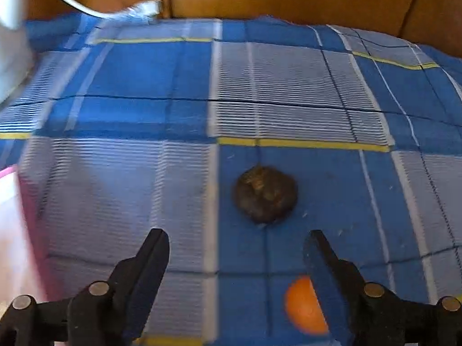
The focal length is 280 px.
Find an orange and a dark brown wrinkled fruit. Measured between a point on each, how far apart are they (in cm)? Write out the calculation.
Orange: at (300, 309), depth ≈ 13.5 cm
Dark brown wrinkled fruit: at (265, 194), depth ≈ 18.4 cm
Gap across the image ≈ 6.1 cm
Depth gap = 18.4 - 13.5 = 4.9 cm
Total distance = sqrt(gap across the image^2 + depth gap^2) = sqrt(6.1^2 + 4.9^2) = 7.8 cm
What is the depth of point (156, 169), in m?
0.21
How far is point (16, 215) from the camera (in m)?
0.17
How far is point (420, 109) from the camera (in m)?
0.28
